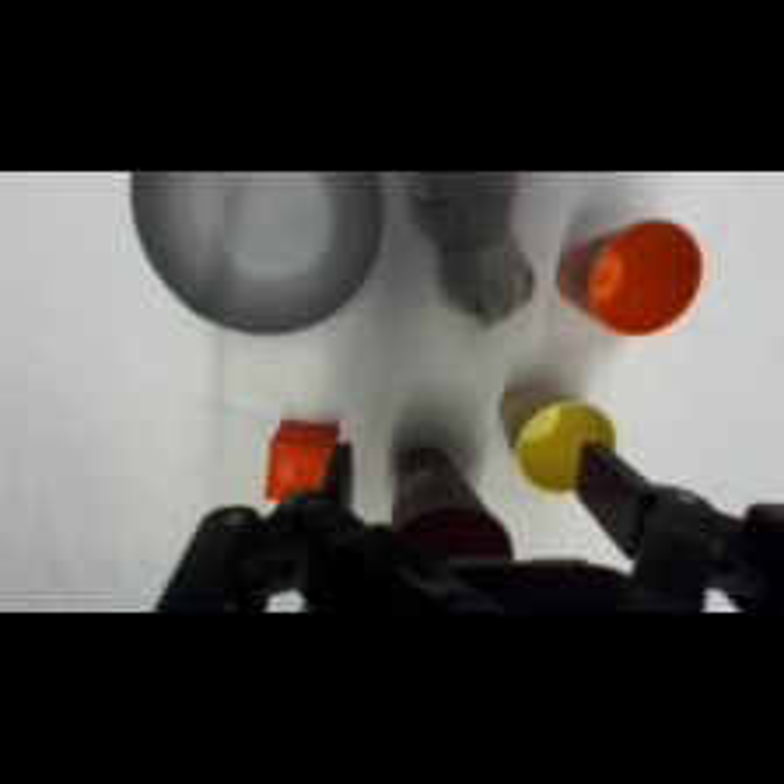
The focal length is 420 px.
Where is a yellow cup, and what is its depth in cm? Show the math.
Position in the image: (547, 432)
Opposite edges: (519, 467), (578, 402)
Apparent span = √((578 − 519)² + (467 − 402)²) = 88 px
Physical span ≈ 7.9 cm
Depth = focal length × physical span ÷ apparent span = 420 × 7.9 ÷ 88 = 37.7 cm
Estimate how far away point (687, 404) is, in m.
0.414
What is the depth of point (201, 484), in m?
0.422
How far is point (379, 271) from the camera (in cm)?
37.1
